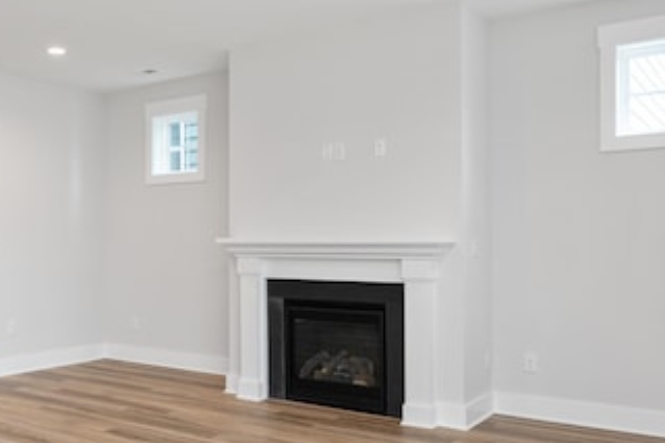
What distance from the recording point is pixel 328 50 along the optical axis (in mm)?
5387

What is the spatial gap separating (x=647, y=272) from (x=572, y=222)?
1.68ft

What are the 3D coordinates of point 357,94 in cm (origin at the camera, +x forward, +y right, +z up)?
(529, 15, 86)

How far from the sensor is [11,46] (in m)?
5.43

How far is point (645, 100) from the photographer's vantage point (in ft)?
16.3

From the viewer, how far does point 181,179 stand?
6.80 meters

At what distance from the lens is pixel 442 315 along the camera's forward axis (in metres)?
4.93

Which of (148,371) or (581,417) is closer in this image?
(581,417)

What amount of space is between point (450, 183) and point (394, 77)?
0.81 m

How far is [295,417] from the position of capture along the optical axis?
196 inches

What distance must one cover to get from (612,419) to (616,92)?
1.99 metres

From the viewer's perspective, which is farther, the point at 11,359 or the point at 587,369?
the point at 11,359

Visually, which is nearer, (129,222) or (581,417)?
(581,417)

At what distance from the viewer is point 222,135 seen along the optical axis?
659 centimetres

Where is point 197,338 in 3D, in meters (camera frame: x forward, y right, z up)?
(6.68, -1.22, -1.06)

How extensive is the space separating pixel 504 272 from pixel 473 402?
91 cm

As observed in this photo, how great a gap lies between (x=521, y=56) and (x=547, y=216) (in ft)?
3.49

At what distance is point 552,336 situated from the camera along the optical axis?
16.9 ft

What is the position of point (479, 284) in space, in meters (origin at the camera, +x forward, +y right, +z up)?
(5.13, 0.93, -0.42)

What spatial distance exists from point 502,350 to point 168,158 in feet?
11.5

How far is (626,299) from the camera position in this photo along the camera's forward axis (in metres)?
4.92
